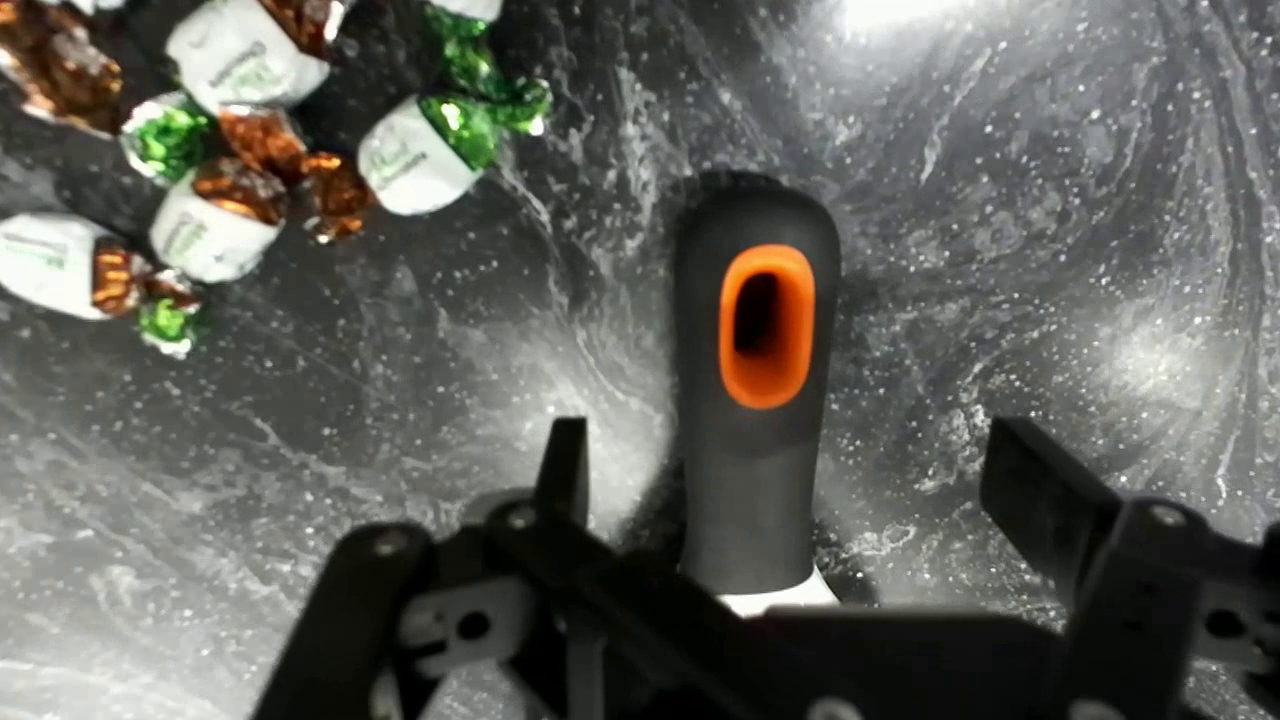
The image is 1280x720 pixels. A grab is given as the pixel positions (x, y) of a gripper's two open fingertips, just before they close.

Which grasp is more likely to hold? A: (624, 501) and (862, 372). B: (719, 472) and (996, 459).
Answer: A

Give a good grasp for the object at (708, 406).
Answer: [[634, 412], [849, 387]]

